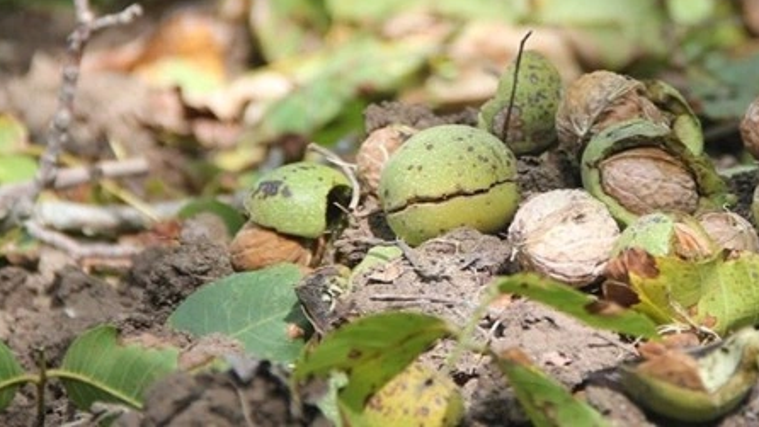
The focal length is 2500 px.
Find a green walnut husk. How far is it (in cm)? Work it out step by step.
Position in the image: (649, 172)
Opposite edges: (582, 155), (730, 194)
Size in the image = √((730 − 582)² + (194 − 155)²) = 153 px
Real size ≈ 4.9 cm
Distance from the camera = focal length × real size ÷ size in the image = 2500 × 4.9 ÷ 153 = 80.1 cm
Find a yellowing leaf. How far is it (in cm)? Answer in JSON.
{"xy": [719, 291], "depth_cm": 77.0}
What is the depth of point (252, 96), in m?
1.127
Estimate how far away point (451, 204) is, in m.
0.805
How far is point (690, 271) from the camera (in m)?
0.765
